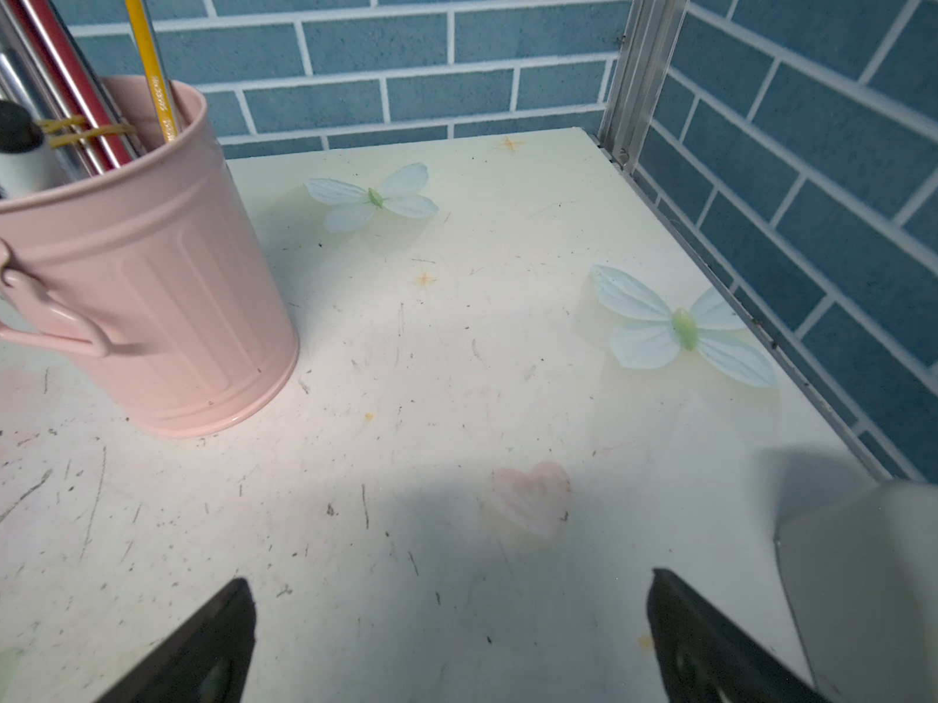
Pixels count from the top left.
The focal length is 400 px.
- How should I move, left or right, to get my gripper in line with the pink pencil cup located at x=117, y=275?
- Left
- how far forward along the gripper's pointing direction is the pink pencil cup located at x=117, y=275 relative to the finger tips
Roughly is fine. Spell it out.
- Three inches
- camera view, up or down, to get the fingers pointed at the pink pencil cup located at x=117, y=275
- Up
